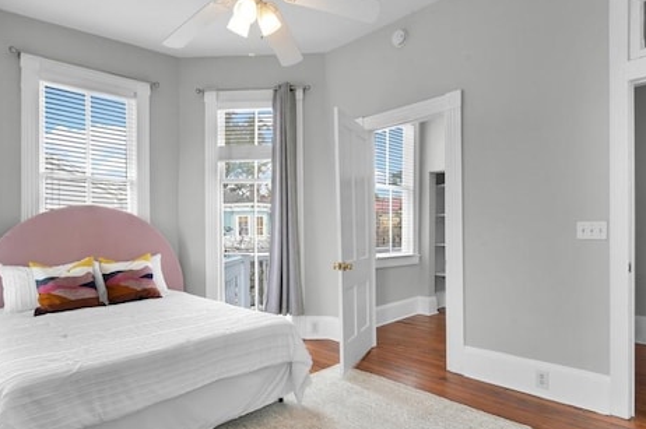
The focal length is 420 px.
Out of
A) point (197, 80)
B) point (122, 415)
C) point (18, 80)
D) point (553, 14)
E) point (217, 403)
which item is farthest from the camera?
point (197, 80)

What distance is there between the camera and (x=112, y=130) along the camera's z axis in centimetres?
407

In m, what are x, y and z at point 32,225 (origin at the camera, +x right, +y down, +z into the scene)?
(-2.36, 0.10, 3.41)

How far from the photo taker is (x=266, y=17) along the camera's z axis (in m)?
2.20

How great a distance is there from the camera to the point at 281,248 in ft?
14.0

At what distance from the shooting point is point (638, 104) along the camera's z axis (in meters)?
4.13

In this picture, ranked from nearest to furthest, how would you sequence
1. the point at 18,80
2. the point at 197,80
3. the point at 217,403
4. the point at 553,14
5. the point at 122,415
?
the point at 122,415 → the point at 217,403 → the point at 553,14 → the point at 18,80 → the point at 197,80

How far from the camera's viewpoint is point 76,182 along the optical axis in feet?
12.6

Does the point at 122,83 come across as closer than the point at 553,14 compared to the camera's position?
No

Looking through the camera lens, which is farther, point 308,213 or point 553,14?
point 308,213

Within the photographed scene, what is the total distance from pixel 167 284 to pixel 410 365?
243 cm

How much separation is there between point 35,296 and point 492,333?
3.42m

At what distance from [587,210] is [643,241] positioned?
2126 mm

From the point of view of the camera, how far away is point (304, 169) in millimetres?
4447

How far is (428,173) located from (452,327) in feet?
9.28

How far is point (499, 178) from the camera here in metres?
3.05

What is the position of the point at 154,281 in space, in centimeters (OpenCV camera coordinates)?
(-146, 59, 360)

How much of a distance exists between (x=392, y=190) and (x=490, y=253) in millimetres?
2454

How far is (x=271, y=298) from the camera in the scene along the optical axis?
13.9 ft

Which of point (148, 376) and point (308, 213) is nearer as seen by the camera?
point (148, 376)

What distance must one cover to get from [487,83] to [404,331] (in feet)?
8.86

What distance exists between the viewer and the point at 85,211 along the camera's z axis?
3.71 m

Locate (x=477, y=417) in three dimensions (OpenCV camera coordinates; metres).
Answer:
(0.94, 1.23, 2.46)
